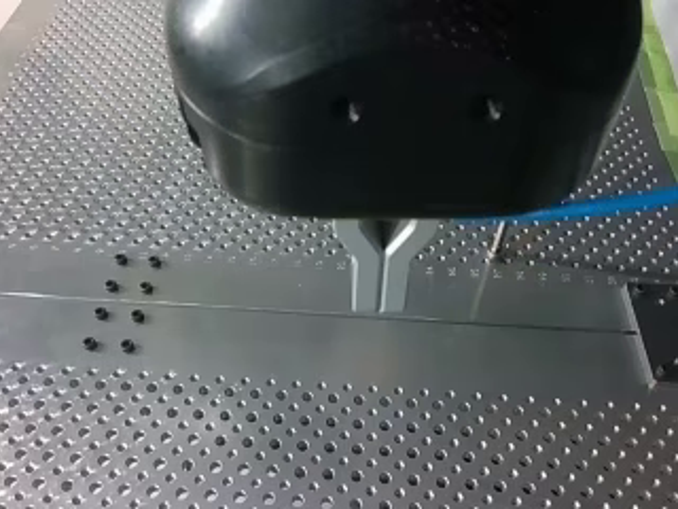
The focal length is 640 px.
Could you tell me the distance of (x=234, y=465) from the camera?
1.484 feet

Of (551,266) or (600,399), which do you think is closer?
(600,399)

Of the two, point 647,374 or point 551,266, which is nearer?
point 647,374

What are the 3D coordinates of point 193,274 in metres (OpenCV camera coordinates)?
(-0.128, 0.018, 0.567)

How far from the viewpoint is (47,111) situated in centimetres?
71.5

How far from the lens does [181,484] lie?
0.443 m

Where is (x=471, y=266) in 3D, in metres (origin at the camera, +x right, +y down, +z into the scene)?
(0.120, 0.011, 0.583)

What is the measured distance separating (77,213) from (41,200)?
0.042 meters

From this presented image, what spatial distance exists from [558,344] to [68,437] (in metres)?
0.386

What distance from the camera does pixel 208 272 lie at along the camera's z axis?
1.869 ft

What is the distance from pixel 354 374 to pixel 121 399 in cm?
17.9

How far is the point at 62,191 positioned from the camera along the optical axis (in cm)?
63.2

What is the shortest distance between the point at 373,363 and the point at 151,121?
0.383 m

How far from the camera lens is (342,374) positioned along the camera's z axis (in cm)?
50.4

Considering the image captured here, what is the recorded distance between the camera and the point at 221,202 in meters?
0.630

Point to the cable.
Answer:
[636,200]

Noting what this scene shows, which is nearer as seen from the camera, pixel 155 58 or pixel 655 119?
pixel 655 119

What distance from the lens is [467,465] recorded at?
458 millimetres
